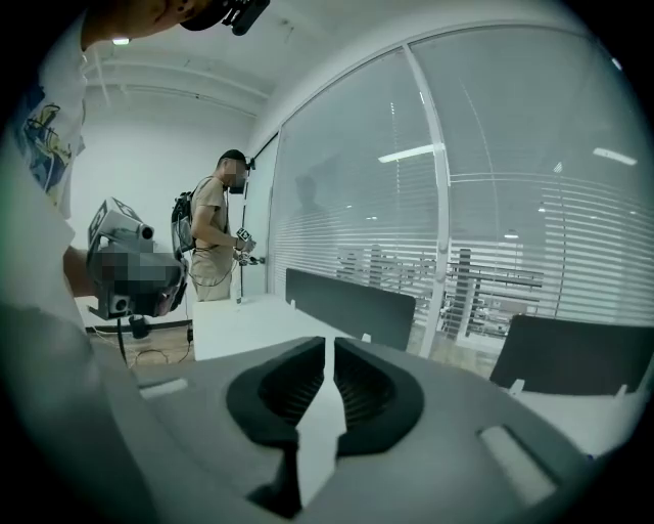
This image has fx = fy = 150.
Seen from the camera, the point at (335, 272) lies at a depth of 760 millimeters.
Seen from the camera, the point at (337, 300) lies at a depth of 708 millimeters.
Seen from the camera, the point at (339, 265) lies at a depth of 740 millimeters.
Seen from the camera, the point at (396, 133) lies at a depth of 517 millimeters.
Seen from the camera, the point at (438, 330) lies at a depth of 431 millimeters.
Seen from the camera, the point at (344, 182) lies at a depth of 716 millimeters.
